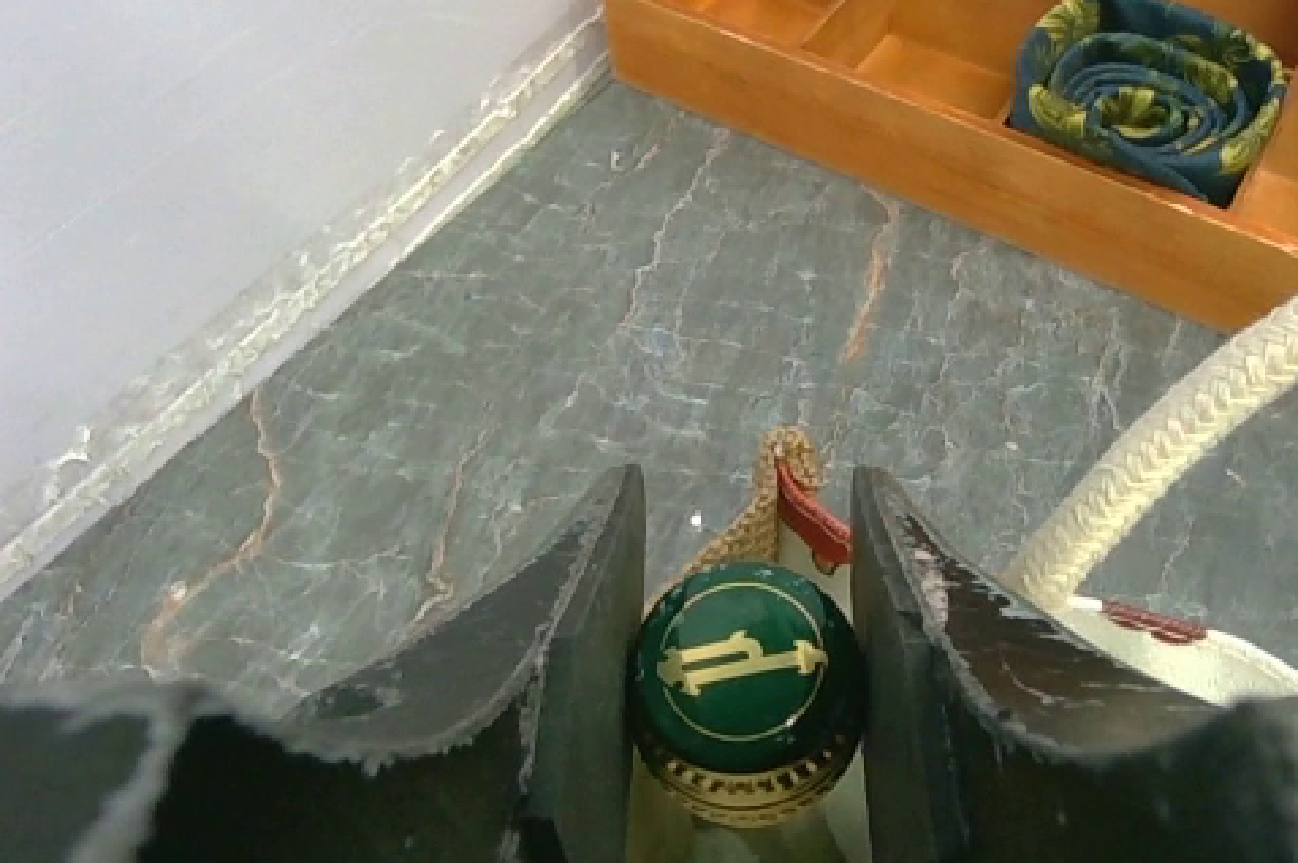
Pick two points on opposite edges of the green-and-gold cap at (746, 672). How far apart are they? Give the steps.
Actual size ≈ 2.7 cm
Endpoints: (746, 563), (746, 826)
Size in the image = 826 − 563 = 263 px
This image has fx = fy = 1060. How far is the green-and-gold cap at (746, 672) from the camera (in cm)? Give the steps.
Depth = focal length × actual size / size in the image = 1060 × 2.7 / 263 = 10.9 cm
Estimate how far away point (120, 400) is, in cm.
33.1
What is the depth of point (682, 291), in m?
0.393
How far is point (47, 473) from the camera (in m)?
0.319
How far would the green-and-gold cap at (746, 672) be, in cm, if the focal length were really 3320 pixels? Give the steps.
Depth = focal length × actual size / size in the image = 3320 × 2.7 / 263 = 34.1 cm
